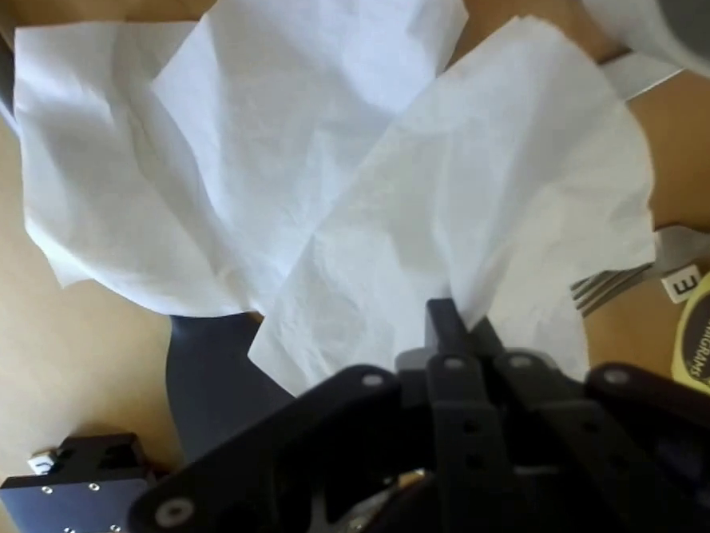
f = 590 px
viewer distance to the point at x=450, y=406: 10.5 cm.
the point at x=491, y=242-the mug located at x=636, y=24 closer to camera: The point at x=491, y=242.
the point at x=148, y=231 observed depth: 31.2 cm.
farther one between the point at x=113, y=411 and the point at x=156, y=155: The point at x=113, y=411.
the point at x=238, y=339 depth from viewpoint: 34.8 cm.
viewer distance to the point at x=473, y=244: 15.8 cm.
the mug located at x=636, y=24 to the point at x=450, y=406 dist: 16.1 cm.
